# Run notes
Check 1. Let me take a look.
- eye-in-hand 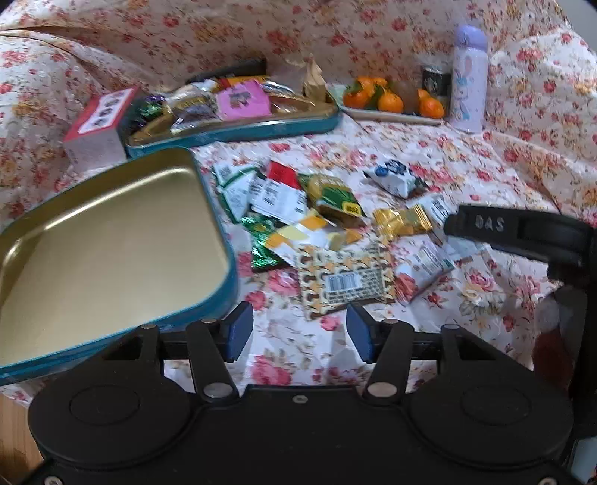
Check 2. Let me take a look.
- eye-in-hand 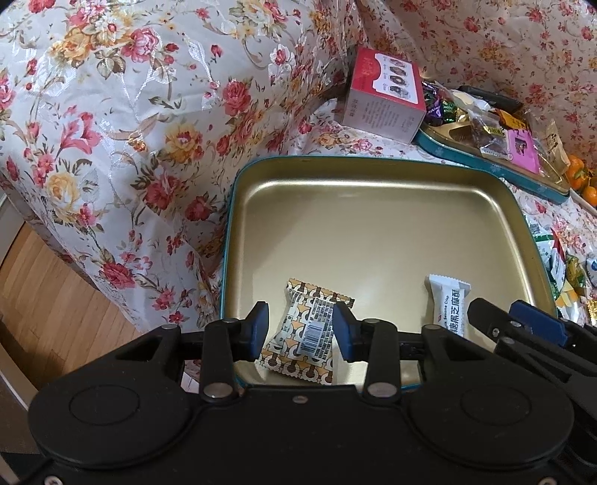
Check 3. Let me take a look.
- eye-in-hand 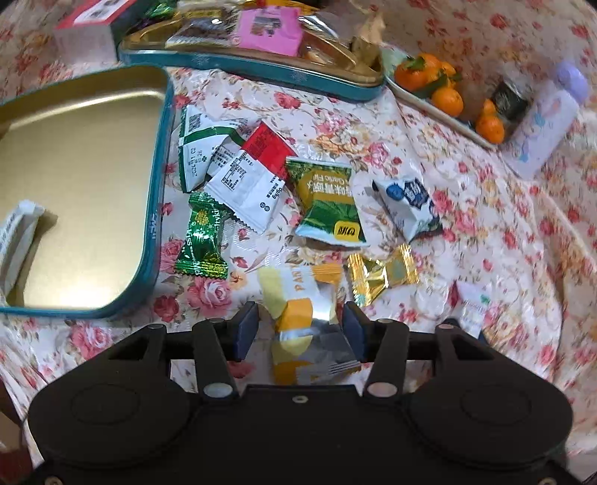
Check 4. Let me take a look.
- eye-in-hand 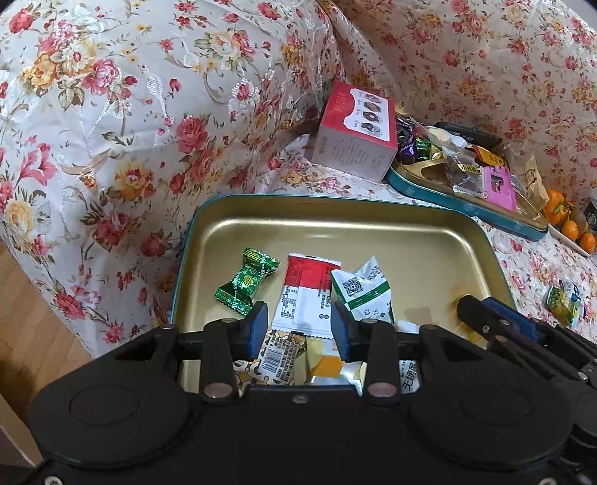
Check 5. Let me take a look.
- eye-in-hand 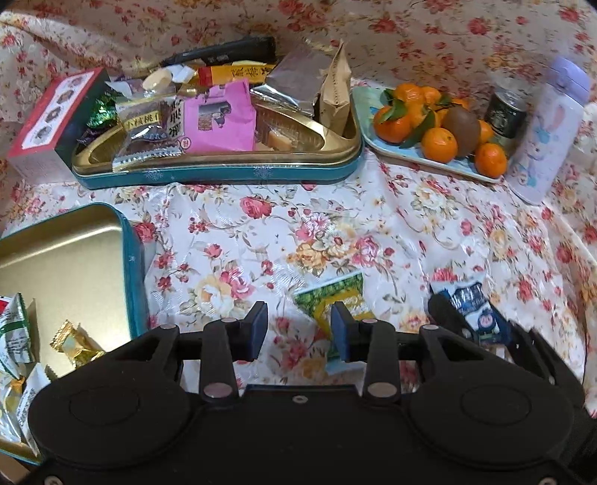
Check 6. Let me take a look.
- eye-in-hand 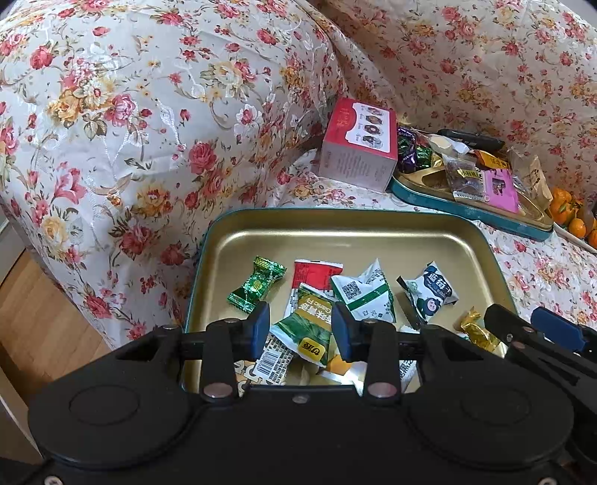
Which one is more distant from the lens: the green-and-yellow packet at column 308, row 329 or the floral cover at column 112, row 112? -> The green-and-yellow packet.
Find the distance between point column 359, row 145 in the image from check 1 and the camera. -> 31.3 cm.
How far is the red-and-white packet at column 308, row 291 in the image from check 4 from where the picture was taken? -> 22.0 cm.
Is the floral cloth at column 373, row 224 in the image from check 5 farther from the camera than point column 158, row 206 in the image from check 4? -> Yes.
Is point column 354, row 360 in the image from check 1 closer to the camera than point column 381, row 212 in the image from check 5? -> Yes.
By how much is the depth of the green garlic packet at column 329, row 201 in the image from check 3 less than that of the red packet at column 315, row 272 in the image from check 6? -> 8.7 cm.
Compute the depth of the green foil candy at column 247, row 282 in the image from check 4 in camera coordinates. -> 21.3 cm.
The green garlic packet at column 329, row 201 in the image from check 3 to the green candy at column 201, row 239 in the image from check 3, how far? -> 8.0 cm.
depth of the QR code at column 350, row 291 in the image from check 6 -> 22.0 cm.
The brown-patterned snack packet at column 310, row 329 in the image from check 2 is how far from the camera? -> 17.9 cm.
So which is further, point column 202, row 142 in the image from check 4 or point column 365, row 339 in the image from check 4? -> Point column 202, row 142 in the image from check 4.
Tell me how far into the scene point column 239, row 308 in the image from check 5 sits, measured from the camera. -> 18.7 cm.
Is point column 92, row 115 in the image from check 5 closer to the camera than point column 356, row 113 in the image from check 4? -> Yes.
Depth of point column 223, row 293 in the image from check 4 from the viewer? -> 21.3 cm.
